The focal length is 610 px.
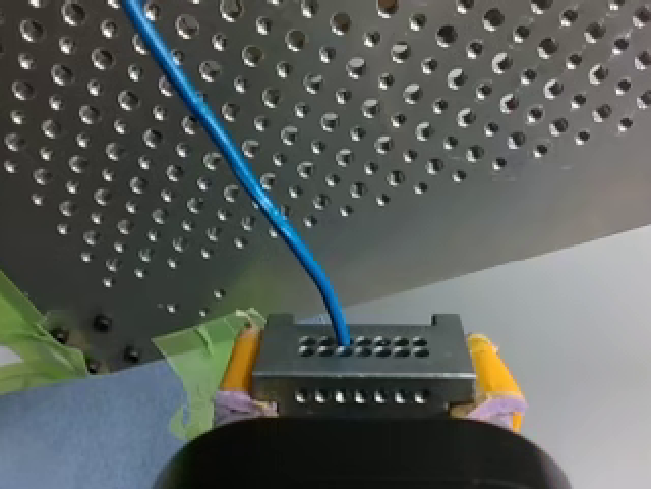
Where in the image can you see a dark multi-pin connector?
(359,365)

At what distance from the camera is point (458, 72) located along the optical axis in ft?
0.910

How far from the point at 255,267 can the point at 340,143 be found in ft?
0.302

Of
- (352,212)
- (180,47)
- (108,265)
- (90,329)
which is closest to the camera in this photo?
(180,47)

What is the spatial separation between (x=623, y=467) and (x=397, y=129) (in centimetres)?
50.4

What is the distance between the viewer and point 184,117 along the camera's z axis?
0.937 feet

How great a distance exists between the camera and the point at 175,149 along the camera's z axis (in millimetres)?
296

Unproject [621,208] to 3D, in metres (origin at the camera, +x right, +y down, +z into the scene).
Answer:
(0.157, -0.019, 0.318)

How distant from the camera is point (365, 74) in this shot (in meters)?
0.272

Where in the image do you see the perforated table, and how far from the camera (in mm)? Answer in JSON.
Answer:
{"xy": [531, 123], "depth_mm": 287}

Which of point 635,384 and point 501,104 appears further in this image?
point 635,384

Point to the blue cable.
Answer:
(239, 168)

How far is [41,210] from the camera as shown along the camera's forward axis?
0.319 m

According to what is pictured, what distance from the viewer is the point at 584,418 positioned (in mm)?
546

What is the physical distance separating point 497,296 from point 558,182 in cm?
15.1

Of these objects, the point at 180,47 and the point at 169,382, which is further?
the point at 169,382

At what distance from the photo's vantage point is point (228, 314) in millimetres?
367

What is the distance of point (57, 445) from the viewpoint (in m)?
0.536

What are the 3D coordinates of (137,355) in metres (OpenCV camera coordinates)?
(-0.116, 0.069, 0.385)

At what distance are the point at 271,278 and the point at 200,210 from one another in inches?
2.27
